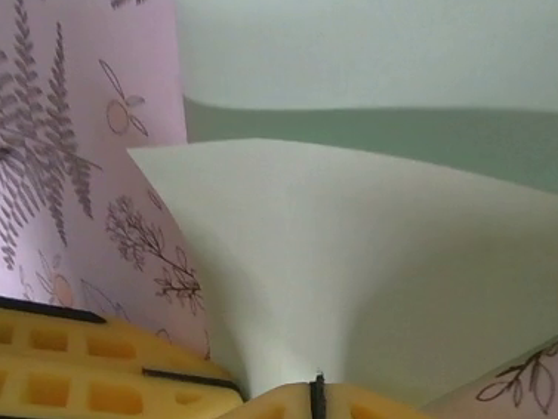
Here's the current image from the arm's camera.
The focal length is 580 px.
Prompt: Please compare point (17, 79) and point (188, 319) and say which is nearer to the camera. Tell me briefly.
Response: Point (188, 319) is the nearer one.

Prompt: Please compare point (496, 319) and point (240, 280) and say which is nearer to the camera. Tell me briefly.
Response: Point (496, 319) is the nearer one.

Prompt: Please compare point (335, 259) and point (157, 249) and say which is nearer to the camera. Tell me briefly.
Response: Point (335, 259) is the nearer one.

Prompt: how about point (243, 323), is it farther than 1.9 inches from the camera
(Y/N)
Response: Y.

